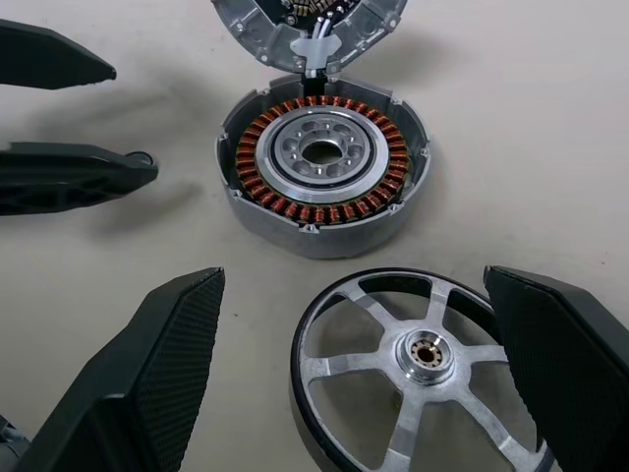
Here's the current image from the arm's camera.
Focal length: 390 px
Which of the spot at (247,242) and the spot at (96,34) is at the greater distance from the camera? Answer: the spot at (96,34)
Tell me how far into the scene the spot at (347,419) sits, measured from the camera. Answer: 138mm
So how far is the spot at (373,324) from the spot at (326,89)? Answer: 121mm
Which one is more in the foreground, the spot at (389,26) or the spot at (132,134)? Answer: the spot at (389,26)
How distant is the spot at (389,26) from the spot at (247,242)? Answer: 123mm
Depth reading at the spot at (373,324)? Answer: 157mm
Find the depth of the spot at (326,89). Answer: 200mm
